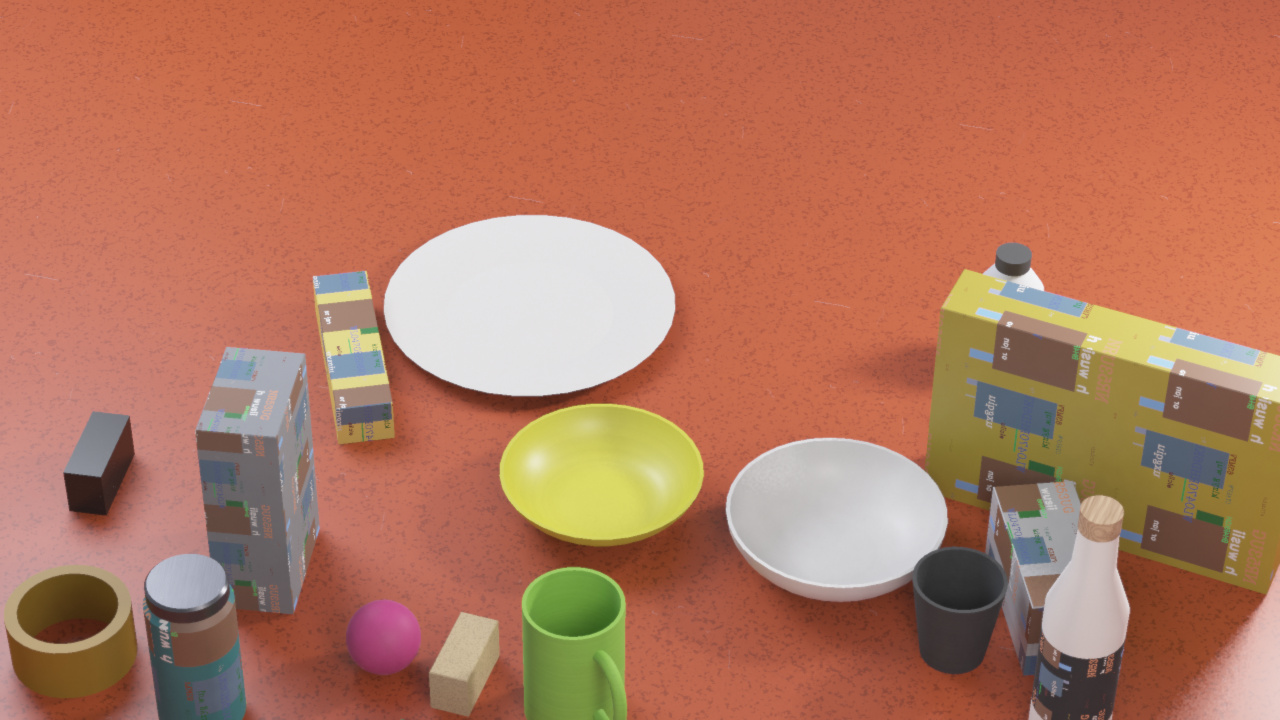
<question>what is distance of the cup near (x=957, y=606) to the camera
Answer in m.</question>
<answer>2.20 metres</answer>
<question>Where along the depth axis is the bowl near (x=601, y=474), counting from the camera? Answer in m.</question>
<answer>2.34 metres</answer>
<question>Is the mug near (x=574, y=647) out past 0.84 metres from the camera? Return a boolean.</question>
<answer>True</answer>
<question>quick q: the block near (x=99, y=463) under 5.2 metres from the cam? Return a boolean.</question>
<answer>True</answer>
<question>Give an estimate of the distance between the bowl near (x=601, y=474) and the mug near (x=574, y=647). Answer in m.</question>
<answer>0.31 metres</answer>
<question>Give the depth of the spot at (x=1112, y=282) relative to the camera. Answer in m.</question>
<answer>2.55 metres</answer>
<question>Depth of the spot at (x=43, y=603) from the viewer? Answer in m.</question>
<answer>2.19 metres</answer>
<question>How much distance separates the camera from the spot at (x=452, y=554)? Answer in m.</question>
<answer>2.27 metres</answer>
